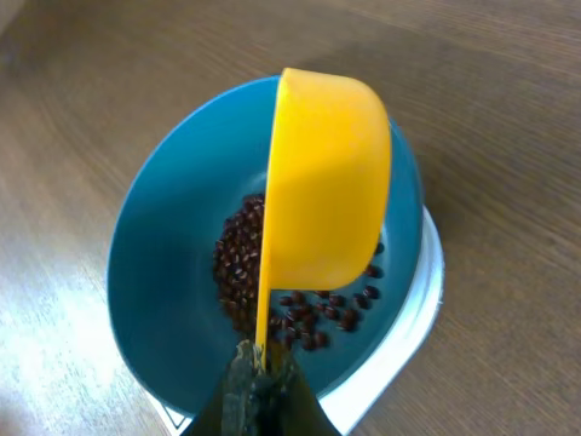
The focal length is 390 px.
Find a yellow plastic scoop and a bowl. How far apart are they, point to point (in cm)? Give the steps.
Yellow plastic scoop: pixel (332, 141), depth ≈ 8.5 cm
Bowl: pixel (202, 170), depth ≈ 25.2 cm
Offset in the image plane ≈ 5.7 cm
Depth offset = 25.2 − 8.5 = 16.7 cm
Total distance = √(offset in the image plane² + depth offset²) = √(5.7² + 16.7²) = 17.6 cm
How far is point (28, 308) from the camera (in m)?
0.40
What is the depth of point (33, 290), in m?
0.41
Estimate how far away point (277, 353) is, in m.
0.09
